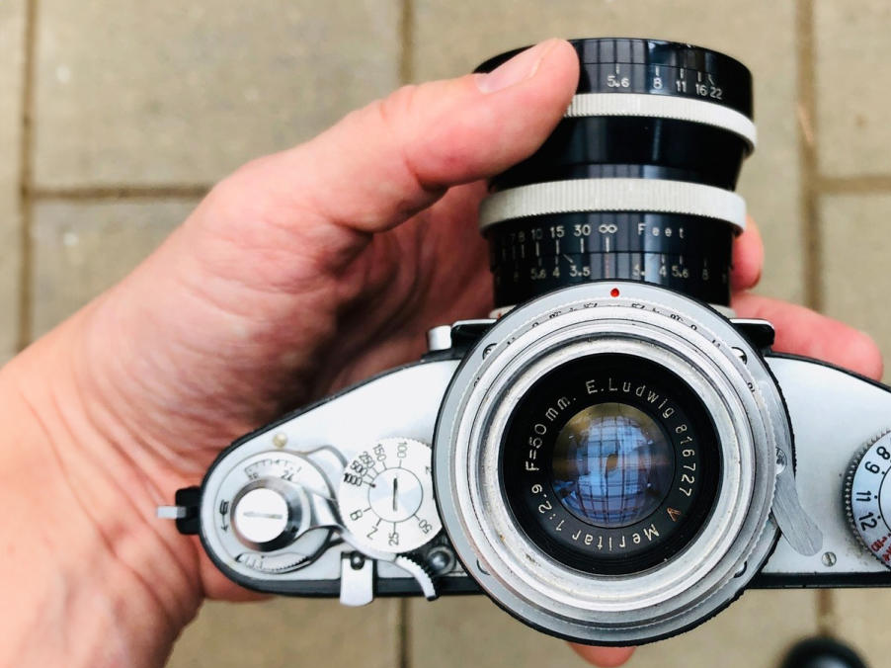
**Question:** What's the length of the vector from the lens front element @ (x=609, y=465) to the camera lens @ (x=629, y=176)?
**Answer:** 1.9 in

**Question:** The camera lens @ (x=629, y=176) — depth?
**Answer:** 8.2 in

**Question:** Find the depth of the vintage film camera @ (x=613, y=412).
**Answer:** 7.7 in

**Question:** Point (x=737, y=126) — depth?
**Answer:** 8.4 in

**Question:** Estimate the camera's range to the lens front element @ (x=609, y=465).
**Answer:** 7.7 in

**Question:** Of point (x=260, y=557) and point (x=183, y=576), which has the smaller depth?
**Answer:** point (x=260, y=557)

